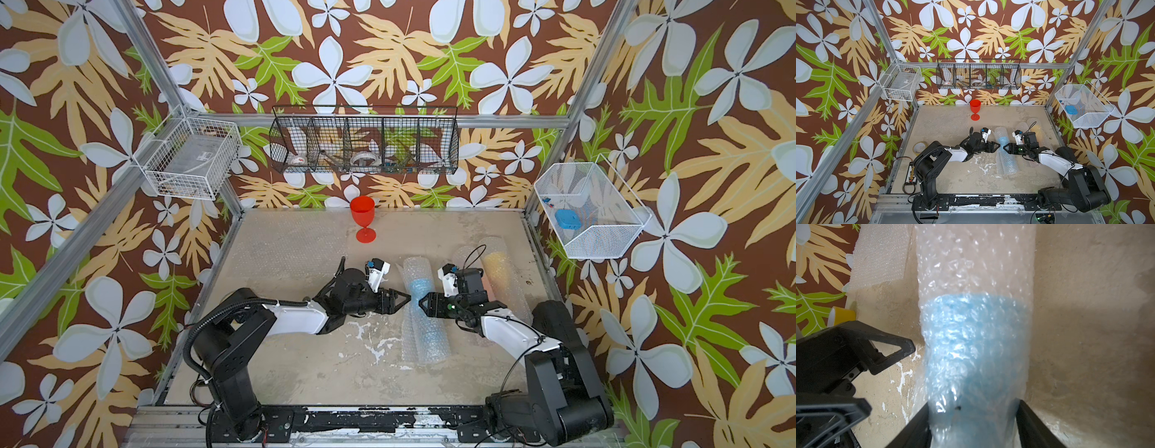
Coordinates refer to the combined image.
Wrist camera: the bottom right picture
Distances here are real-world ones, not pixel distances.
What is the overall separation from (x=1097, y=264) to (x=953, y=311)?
0.461 feet

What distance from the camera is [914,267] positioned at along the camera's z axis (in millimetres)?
278

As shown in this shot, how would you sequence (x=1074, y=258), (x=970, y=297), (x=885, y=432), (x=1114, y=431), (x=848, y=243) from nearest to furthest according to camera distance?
(x=970, y=297), (x=1114, y=431), (x=1074, y=258), (x=885, y=432), (x=848, y=243)

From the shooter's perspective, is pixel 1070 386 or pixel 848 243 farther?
pixel 848 243

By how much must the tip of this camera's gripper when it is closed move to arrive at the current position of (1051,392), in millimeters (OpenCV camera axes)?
(74, 1, 28)

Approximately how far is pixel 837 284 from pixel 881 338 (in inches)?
26.17

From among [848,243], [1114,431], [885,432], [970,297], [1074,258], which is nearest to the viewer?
[970,297]

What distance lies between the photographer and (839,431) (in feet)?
0.276

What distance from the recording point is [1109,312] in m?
0.107

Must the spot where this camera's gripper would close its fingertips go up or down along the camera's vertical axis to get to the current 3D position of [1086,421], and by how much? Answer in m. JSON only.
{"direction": "down", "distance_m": 0.018}

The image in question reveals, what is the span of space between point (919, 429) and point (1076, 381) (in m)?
0.131

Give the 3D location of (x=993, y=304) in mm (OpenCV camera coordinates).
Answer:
(11, -17, 71)

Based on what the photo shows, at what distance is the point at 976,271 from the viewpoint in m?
0.071

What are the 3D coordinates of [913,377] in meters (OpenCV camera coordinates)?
(-0.115, 0.073, 0.236)

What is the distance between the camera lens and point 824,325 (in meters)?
0.524

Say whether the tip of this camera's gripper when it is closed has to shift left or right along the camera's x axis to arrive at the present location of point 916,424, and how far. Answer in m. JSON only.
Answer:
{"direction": "left", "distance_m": 0.033}

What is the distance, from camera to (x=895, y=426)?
248mm

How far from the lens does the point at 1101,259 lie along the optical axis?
0.374 ft

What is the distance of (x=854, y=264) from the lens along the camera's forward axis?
0.498 m

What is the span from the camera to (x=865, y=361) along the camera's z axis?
0.155m

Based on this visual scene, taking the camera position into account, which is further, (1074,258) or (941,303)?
(1074,258)

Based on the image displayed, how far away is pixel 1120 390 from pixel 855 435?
0.533 metres

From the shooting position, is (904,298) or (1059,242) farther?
(904,298)

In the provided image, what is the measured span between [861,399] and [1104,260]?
219mm

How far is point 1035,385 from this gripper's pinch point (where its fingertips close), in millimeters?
72

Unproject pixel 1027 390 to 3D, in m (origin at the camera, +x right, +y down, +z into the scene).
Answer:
(0.056, 0.055, 0.134)

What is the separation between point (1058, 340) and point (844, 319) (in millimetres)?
586
